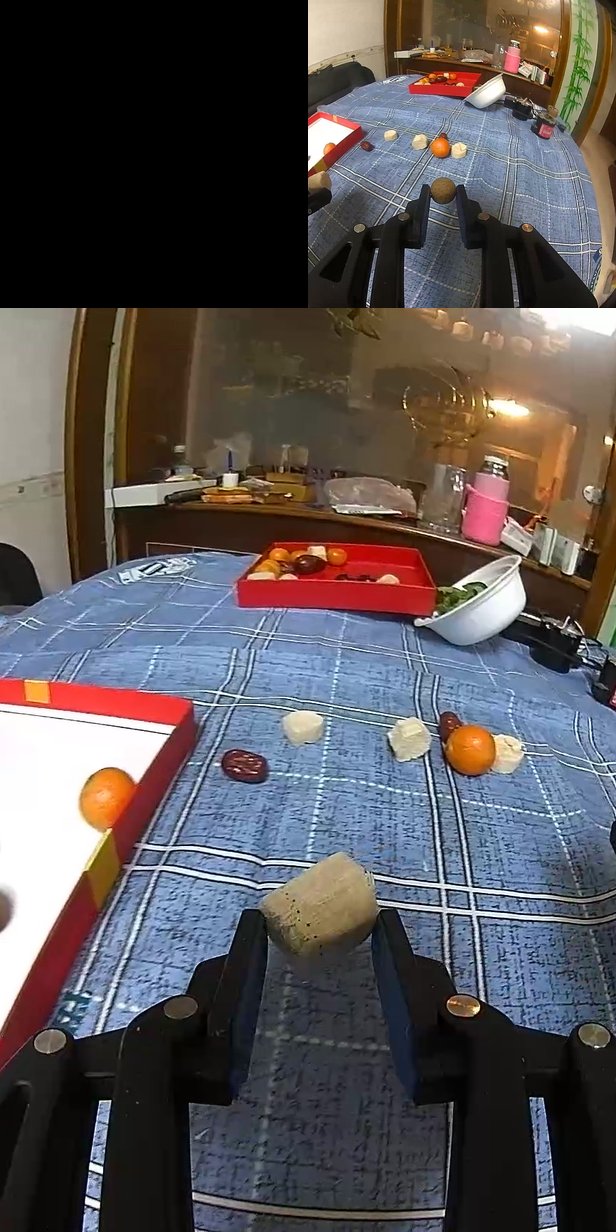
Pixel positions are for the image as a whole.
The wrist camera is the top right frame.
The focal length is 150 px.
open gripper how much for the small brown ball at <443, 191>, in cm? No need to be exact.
The small brown ball at <443, 191>: about 2 centimetres.

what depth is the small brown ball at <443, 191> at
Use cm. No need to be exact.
Depth: 11 centimetres.

